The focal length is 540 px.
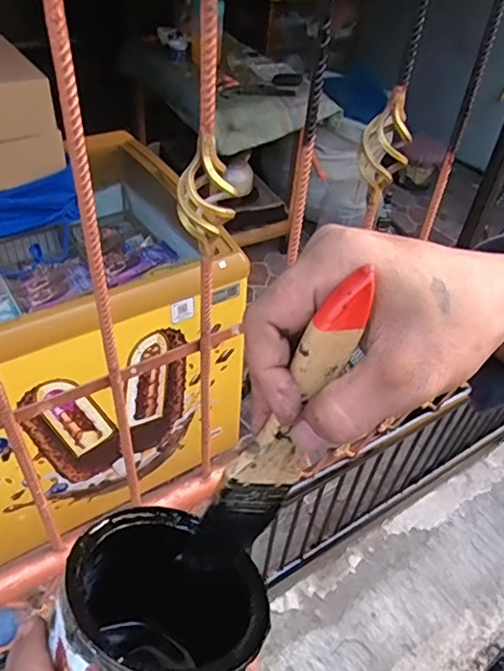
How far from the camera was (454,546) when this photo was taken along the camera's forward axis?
67.15 inches

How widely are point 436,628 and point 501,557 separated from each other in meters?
0.351

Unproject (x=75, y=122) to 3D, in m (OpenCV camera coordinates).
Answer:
(-0.136, -0.164, 0.413)

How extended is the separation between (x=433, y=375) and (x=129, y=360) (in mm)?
1068

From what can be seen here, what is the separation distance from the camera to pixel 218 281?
1.224 metres

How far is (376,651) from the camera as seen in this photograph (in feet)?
4.896

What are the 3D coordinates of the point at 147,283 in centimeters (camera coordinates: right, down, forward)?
(-23.1, -11.6, 118.8)

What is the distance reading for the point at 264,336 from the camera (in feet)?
0.668

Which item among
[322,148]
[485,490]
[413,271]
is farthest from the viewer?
[322,148]

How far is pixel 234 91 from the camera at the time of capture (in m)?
2.012

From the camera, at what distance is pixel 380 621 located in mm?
1537

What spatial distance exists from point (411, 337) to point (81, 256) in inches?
51.11

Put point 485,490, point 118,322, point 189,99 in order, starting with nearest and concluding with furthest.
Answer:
point 118,322 < point 485,490 < point 189,99

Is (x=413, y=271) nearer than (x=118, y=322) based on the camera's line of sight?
Yes

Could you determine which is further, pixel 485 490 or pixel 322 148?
pixel 322 148

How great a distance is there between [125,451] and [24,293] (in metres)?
0.725

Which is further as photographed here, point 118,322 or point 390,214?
point 390,214

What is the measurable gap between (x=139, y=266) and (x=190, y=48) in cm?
142.0

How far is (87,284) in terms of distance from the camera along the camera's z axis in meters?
1.281

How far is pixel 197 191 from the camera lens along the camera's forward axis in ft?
1.682

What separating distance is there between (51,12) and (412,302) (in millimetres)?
330

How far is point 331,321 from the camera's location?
0.195 metres

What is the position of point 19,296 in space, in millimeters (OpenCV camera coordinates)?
(-553, -93, 1277)
